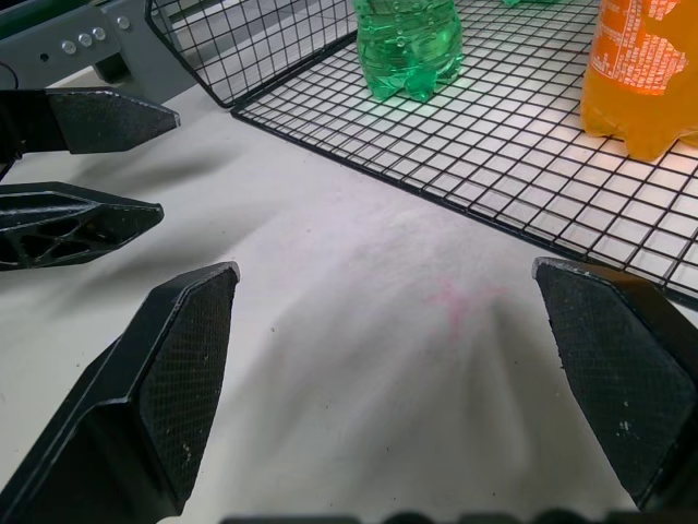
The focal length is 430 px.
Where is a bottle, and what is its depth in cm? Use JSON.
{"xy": [410, 38], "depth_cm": 23.1}
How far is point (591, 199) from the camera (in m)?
0.17
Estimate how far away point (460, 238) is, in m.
0.17
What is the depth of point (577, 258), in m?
0.15
